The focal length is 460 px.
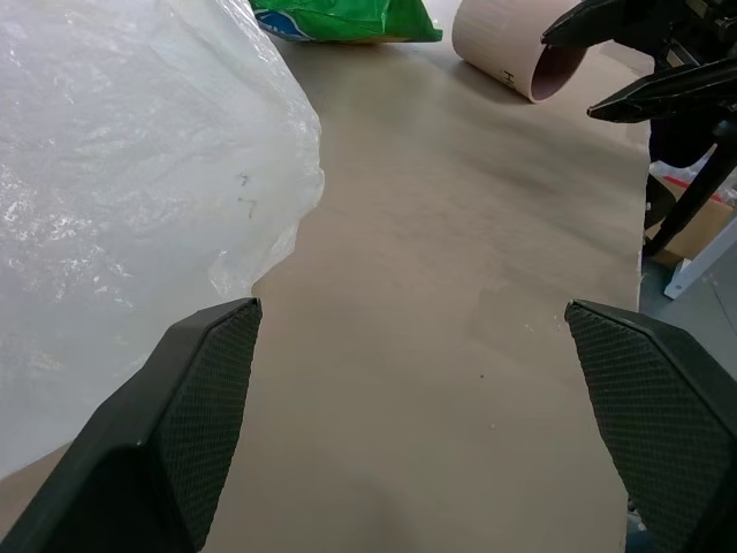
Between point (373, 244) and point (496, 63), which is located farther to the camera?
point (496, 63)

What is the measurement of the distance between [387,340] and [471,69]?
283 mm

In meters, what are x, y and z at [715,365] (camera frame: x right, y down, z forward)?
(0.052, 0.013, 0.067)

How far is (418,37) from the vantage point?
1.077ft

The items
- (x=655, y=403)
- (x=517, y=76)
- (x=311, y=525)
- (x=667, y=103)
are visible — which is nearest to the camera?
(x=655, y=403)

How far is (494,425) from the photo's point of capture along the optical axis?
0.14 meters

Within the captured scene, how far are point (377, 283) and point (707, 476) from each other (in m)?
0.13

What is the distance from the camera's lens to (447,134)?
0.903 feet

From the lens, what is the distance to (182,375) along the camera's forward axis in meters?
0.07

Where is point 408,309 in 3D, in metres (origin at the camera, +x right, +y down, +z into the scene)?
(0.015, 0.012, 0.171)

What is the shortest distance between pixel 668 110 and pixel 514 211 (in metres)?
0.10

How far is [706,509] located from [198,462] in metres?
0.07

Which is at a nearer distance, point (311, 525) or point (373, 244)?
point (311, 525)

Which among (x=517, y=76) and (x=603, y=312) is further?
(x=517, y=76)

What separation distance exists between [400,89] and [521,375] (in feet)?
0.72

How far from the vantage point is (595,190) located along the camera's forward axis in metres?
0.27

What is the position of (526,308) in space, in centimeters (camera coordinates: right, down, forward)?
(6.5, 1.3, 18.6)

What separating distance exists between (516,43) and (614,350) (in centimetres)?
30.2

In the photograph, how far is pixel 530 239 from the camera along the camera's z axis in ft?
0.72

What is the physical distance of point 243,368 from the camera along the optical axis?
90 mm

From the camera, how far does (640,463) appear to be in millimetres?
74

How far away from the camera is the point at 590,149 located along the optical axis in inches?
11.90

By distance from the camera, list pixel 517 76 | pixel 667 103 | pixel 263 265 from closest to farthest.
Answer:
1. pixel 263 265
2. pixel 667 103
3. pixel 517 76
